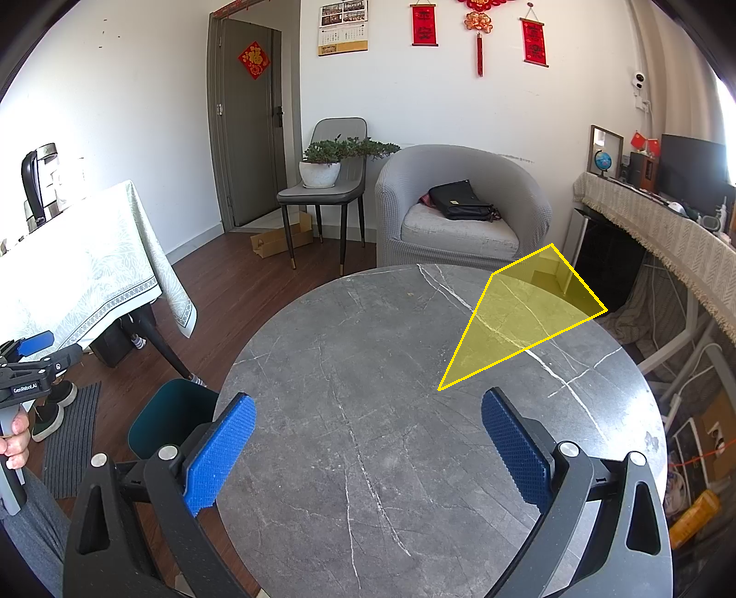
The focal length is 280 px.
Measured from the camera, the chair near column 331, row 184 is 1.41 metres away.
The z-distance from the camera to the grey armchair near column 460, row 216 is 1.14 metres.
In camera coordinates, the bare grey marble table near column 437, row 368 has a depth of 0.26 metres.
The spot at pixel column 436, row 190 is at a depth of 1.31 metres.
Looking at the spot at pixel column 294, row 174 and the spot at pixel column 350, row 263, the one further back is the spot at pixel column 294, row 174.
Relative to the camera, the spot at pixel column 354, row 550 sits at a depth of 0.13 metres.
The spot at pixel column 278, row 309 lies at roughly 1.24 metres from the camera.
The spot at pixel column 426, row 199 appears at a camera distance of 1.33 metres.
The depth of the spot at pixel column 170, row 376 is 0.88 metres.
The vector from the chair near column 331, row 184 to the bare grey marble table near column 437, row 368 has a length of 1.38 metres.
